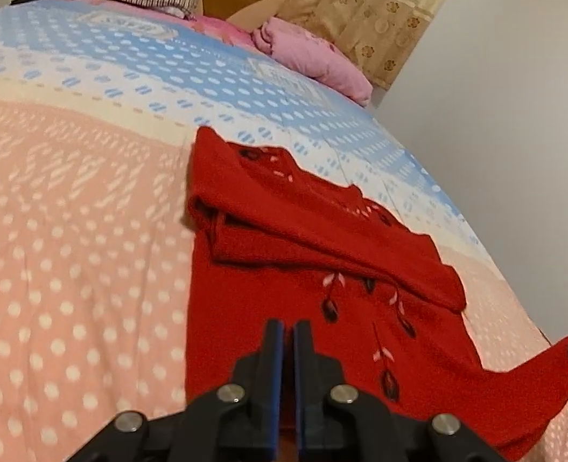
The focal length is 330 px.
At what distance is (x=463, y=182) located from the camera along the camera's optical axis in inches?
64.86

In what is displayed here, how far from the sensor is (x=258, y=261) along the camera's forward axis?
0.917 feet

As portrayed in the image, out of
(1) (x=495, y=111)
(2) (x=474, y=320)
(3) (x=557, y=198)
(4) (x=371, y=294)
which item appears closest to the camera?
(4) (x=371, y=294)

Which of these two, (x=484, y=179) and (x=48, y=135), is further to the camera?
(x=484, y=179)

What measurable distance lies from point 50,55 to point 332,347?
641 millimetres

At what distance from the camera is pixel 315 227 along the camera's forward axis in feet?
1.160

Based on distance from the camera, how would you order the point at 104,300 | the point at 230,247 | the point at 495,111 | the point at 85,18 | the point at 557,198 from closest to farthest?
the point at 104,300, the point at 230,247, the point at 85,18, the point at 557,198, the point at 495,111

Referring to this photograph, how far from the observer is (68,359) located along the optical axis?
15.6 cm

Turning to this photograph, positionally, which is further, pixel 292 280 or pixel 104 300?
pixel 292 280

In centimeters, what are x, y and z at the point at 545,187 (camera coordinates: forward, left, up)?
(120.4, -124.5, 22.5)

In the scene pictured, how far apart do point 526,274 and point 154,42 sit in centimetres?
172.2

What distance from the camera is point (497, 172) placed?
1456mm

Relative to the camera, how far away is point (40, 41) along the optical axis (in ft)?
1.483

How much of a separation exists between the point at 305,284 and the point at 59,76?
468 millimetres

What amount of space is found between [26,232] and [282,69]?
1.198 m

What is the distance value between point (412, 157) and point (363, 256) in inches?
34.87

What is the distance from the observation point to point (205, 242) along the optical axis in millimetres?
280

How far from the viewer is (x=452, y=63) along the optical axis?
1.660 meters

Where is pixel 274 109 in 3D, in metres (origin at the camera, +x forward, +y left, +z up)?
(0.719, 0.021, 0.278)

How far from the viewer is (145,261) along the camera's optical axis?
0.241 metres

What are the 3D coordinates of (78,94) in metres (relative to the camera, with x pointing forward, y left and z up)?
(0.369, 0.287, 0.195)

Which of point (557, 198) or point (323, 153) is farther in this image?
point (557, 198)

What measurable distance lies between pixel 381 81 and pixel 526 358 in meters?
1.871
